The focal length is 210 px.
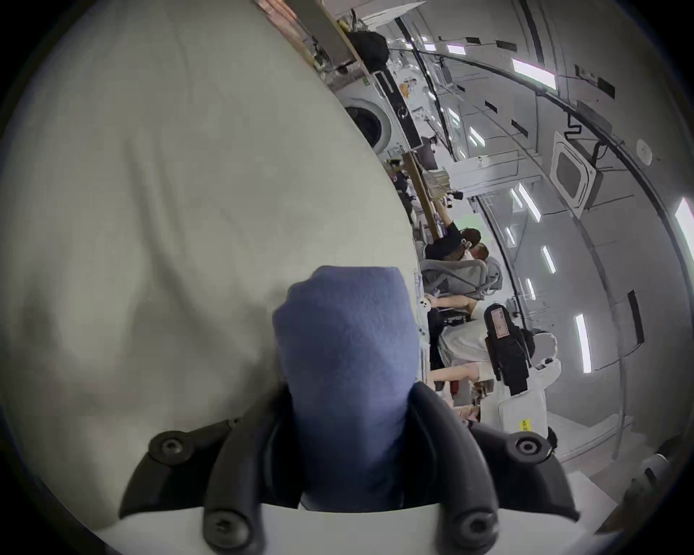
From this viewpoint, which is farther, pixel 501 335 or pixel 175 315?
pixel 501 335

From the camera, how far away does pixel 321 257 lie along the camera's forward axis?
0.916ft

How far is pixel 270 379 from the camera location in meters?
0.161

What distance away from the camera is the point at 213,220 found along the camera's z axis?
0.469 feet

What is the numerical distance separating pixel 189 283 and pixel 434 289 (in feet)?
5.299

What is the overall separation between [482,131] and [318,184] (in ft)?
28.209

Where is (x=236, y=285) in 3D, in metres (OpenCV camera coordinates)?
(-0.092, 0.006, 0.156)

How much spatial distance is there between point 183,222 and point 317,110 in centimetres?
47.1

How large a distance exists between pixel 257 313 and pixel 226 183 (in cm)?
12.5

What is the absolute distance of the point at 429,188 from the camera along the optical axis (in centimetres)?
147.5

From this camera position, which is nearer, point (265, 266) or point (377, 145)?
point (265, 266)

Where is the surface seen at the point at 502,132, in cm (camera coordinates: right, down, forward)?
(529.0, -494.7, 447.8)

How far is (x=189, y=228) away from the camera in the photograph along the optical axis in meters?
0.123

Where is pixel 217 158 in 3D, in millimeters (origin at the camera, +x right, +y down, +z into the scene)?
(-124, -114, 149)

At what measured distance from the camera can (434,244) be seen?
5.525ft

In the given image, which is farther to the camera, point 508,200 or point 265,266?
point 508,200

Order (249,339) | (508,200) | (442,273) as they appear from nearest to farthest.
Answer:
(249,339)
(442,273)
(508,200)

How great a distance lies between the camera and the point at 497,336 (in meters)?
0.212

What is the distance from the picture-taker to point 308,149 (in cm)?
31.3

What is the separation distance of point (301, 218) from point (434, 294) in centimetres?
150.1

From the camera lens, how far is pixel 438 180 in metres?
1.445

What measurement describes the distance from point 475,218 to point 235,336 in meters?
6.181

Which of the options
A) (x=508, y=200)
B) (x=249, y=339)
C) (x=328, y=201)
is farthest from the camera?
(x=508, y=200)
